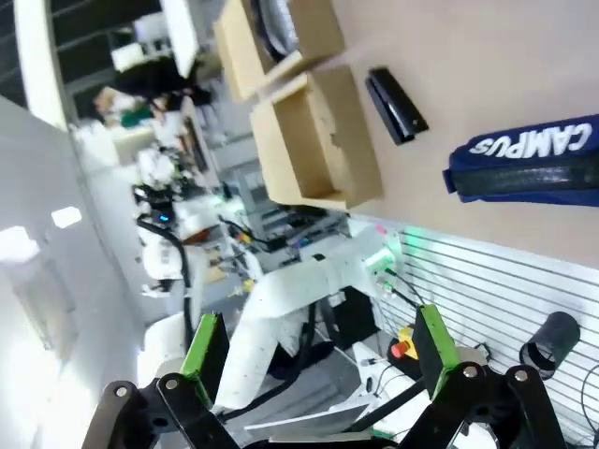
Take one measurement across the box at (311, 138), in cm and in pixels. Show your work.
True size ≈ 25.3 cm
Endpoints: (296, 76), (329, 208)
Apparent size = √((329 - 296)² + (208 - 76)²) = 136 px
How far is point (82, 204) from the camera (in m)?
4.571
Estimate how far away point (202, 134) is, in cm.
199.1
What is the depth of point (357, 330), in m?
2.365
